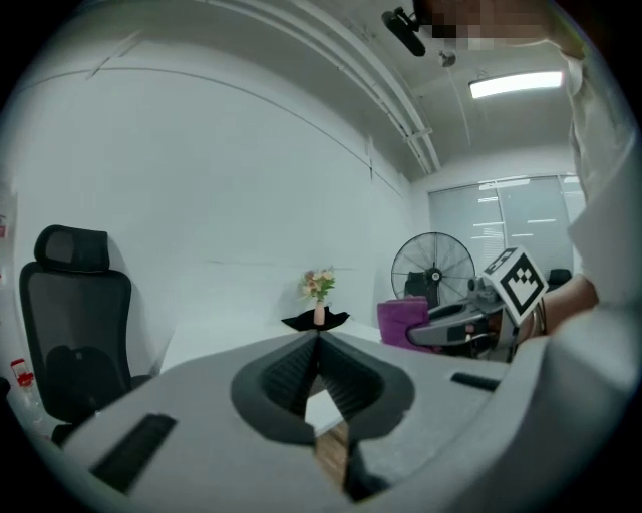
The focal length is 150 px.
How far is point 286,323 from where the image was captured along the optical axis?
756 mm

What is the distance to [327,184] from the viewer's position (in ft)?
3.454

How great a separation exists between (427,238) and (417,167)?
1976 millimetres

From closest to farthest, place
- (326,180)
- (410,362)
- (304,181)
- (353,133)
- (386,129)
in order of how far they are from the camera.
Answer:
1. (410,362)
2. (304,181)
3. (326,180)
4. (353,133)
5. (386,129)

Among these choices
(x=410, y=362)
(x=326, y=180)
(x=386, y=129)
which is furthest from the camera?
(x=386, y=129)

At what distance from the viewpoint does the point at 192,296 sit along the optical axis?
1.721ft

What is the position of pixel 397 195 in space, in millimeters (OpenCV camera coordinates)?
(1083, -871, 1933)

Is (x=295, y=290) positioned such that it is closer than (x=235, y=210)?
No

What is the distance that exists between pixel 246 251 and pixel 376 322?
1.436 meters

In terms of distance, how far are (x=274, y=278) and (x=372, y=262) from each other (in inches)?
38.65

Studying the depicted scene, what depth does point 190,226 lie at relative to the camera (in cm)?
52.3

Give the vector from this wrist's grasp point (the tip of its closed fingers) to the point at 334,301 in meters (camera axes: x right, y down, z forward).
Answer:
(0.087, 0.269, 0.964)

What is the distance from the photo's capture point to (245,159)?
670 mm

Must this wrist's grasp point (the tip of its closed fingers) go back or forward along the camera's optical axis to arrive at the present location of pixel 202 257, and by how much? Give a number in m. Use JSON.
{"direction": "forward", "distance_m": 0.449}

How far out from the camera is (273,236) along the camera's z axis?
0.783m

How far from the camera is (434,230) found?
2113mm

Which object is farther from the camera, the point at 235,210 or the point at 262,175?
the point at 262,175

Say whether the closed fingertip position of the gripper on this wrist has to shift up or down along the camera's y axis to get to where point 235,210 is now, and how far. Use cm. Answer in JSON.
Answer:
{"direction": "up", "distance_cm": 27.5}

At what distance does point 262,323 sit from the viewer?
0.726 meters

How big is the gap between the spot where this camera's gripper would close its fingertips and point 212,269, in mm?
684

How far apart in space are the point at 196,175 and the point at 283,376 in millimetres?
836

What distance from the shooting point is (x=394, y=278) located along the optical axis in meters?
1.383

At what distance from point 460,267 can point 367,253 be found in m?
0.891

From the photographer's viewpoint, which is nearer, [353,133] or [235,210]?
[235,210]

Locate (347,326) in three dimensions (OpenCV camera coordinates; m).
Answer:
(0.145, 0.386, 0.793)

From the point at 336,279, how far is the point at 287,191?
2.217ft

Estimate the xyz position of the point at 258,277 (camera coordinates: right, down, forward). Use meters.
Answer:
(-0.318, 0.101, 0.726)
